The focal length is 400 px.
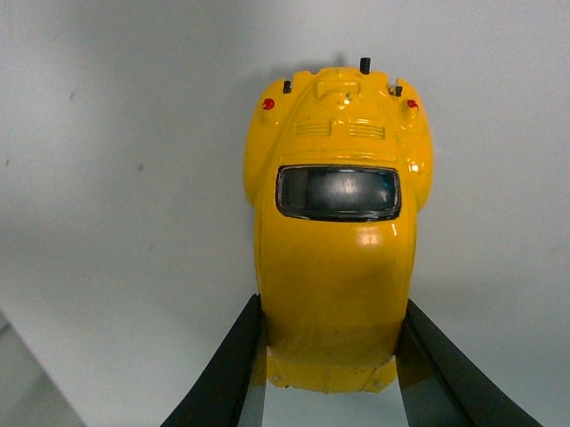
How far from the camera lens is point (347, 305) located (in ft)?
0.27

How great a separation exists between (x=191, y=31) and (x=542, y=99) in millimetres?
100

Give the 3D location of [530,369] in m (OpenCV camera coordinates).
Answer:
(0.092, 0.059, 0.146)

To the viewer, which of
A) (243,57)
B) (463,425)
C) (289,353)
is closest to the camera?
(463,425)

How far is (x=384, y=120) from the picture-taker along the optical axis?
0.270 feet

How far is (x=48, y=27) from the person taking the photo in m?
0.12

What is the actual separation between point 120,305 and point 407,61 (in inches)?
6.04

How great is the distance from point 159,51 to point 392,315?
0.10 meters

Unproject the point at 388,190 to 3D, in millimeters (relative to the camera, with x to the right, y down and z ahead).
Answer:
(21, -5, 79)

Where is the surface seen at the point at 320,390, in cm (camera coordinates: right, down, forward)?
(1.0, 4.7, 10.4)

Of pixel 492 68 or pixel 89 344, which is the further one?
pixel 89 344

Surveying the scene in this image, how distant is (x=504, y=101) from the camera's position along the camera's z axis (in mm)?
106

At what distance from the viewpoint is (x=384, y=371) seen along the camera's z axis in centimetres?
9.9

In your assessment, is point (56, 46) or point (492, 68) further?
point (56, 46)

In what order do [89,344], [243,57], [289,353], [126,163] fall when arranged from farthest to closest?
[89,344], [126,163], [243,57], [289,353]

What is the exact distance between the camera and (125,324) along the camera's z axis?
0.18 metres

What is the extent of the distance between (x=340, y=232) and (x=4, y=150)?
0.14 m

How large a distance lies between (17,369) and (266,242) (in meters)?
0.19

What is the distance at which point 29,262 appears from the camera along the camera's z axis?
17.7cm

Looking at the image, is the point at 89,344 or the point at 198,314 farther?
the point at 89,344

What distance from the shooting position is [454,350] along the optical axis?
76 mm

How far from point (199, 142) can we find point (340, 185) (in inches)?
2.66

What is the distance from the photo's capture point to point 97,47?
12.4cm
